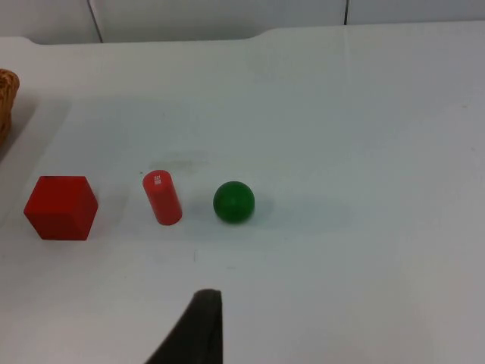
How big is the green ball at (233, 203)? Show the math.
Physical size ≈ 4.3 cm
Opposite edges: (233, 181), (233, 223)
Size in pixels = 223 - 181 = 42 px
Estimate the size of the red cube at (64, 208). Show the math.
Physical size ≈ 7.3 cm
Opposite edges: (25, 208), (97, 208)
Size in pixels = 97 - 25 = 72 px
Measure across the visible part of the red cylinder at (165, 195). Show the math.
Physical size ≈ 2.6 cm
Opposite edges: (150, 202), (175, 192)
Size in pixels = √((175 - 150)² + (202 - 192)²) = 27 px
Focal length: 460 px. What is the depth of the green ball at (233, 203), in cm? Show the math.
Depth = focal length × physical size / size in pixels = 460 × 4.3 / 42 = 47.1 cm
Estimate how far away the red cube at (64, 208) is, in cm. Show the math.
Depth = focal length × physical size / size in pixels = 460 × 7.3 / 72 = 46.6 cm
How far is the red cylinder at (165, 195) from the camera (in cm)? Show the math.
Depth = focal length × physical size / size in pixels = 460 × 2.6 / 27 = 44.3 cm
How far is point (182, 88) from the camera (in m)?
0.646
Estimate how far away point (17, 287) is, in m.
0.456
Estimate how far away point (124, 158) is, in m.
0.562
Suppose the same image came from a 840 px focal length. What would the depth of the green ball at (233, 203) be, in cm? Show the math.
Depth = focal length × physical size / size in pixels = 840 × 4.3 / 42 = 86.0 cm
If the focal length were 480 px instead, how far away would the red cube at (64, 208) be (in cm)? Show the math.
Depth = focal length × physical size / size in pixels = 480 × 7.3 / 72 = 48.7 cm
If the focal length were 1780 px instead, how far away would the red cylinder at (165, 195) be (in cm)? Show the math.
Depth = focal length × physical size / size in pixels = 1780 × 2.6 / 27 = 171.4 cm
